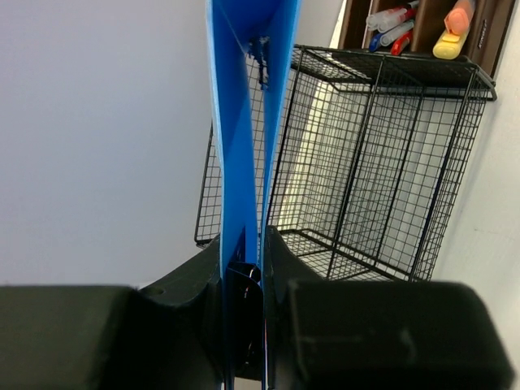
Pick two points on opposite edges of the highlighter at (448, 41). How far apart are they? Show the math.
Physical size ≈ 2.3 cm
Edges: (439, 37), (462, 47)
Size in pixels = √((462 − 439)² + (47 − 37)²) = 25 px
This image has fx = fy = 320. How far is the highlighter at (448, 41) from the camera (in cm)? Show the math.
Depth = focal length × physical size ÷ size in pixels = 320 × 2.3 ÷ 25 = 29.4 cm
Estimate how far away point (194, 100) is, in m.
0.420
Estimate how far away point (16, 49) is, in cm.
29.2
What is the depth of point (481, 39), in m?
0.341
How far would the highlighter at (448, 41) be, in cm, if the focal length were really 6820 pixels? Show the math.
Depth = focal length × physical size ÷ size in pixels = 6820 × 2.3 ÷ 25 = 627.4 cm
